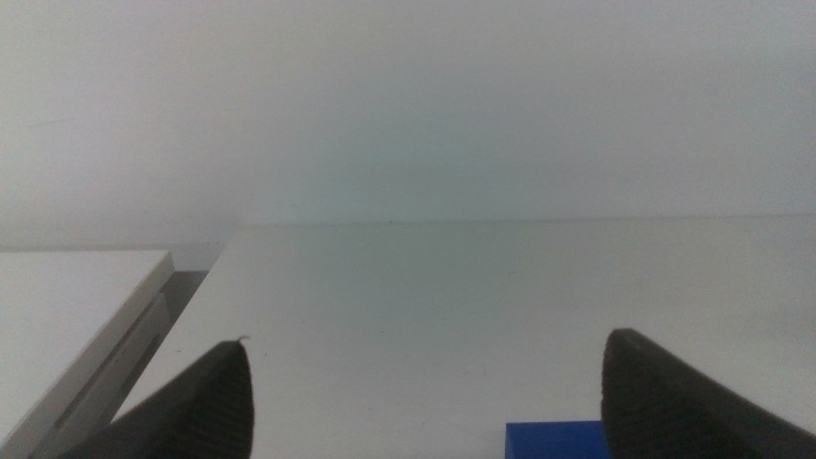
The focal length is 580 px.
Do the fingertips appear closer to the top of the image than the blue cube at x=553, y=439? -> Yes.
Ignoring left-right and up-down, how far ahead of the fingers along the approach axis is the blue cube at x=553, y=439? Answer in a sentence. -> In the gripper's forward direction, the gap from the tips to the blue cube at x=553, y=439 measures 14cm.
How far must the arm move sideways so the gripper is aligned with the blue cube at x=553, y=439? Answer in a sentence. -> The side offset from the fingertips to the blue cube at x=553, y=439 works out to 7cm to the right.
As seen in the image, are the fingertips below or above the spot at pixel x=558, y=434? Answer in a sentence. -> The fingertips appear above the spot at pixel x=558, y=434 in the image.
